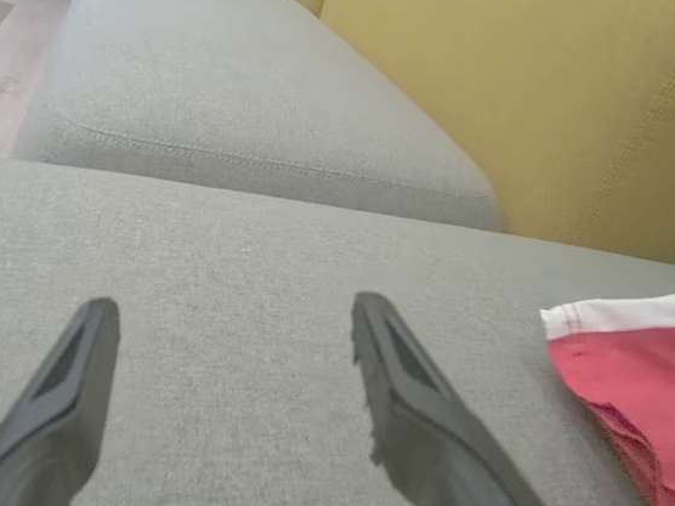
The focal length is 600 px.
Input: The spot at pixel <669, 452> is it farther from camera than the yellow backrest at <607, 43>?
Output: no
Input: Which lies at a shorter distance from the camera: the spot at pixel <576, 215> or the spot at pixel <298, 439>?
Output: the spot at pixel <298, 439>
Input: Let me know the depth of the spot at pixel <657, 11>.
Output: 0.667 metres
